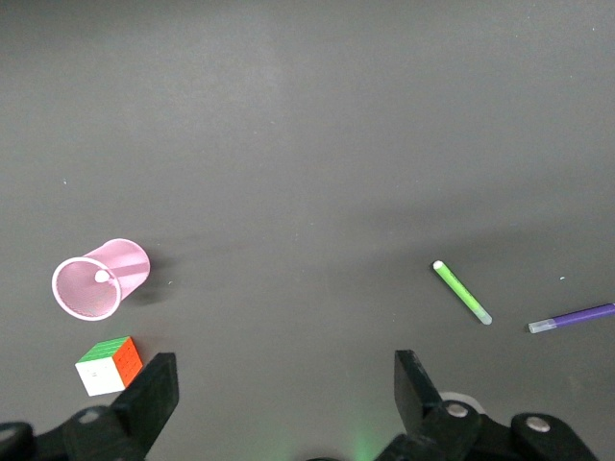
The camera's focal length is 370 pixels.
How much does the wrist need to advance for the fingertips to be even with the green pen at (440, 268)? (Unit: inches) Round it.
I'd say 15 inches.
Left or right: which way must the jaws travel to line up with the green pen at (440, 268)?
It's right for the green pen at (440, 268).
